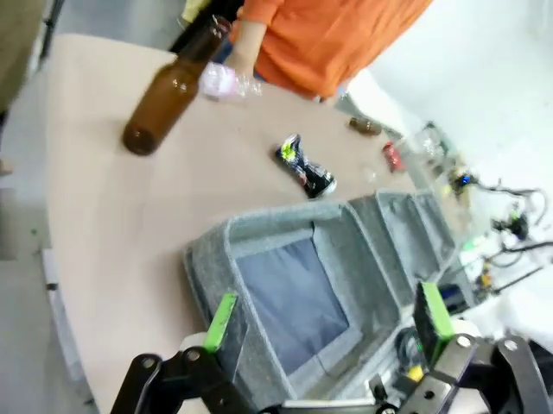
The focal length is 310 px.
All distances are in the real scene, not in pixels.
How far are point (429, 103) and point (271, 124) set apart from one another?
393.7 centimetres

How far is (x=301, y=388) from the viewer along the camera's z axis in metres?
0.360

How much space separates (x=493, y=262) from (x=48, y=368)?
337.3 centimetres

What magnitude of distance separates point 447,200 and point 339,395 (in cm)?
220.3

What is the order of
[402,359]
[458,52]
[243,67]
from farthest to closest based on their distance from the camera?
1. [458,52]
2. [402,359]
3. [243,67]

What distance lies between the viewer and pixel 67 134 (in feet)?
1.026

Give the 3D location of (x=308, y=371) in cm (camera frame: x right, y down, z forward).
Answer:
(4.3, 21.8, 38.8)

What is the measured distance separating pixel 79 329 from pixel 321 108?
0.830m

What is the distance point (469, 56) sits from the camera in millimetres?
3062

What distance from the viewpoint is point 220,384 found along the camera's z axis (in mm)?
83

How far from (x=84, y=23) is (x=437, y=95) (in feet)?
13.257

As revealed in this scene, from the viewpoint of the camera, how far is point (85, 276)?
26.6cm

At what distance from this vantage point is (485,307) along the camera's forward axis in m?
0.881

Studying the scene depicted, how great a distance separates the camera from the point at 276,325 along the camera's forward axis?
1.295 feet

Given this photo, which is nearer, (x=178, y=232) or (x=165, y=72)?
(x=165, y=72)

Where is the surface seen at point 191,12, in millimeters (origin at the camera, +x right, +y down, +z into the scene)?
(-507, -1192, 1561)

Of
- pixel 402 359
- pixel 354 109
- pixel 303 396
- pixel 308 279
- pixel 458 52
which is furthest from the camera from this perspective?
pixel 458 52

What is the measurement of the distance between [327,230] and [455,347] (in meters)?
0.455

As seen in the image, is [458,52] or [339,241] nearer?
[339,241]

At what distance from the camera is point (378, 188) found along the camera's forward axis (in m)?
0.884

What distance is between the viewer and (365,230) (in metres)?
0.504

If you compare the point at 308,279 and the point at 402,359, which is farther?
the point at 402,359

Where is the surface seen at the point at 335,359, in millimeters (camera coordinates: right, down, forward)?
(89, 222, 429)
